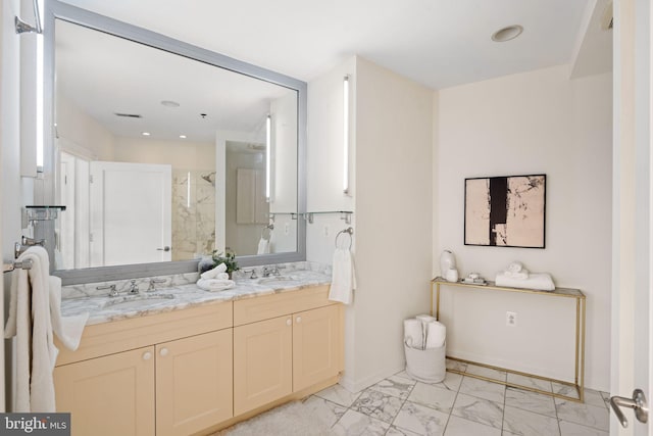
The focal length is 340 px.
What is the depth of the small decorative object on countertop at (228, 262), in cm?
251.6
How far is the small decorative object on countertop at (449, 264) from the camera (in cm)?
319.1
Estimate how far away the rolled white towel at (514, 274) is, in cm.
281.4
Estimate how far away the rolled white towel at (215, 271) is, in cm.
234.2
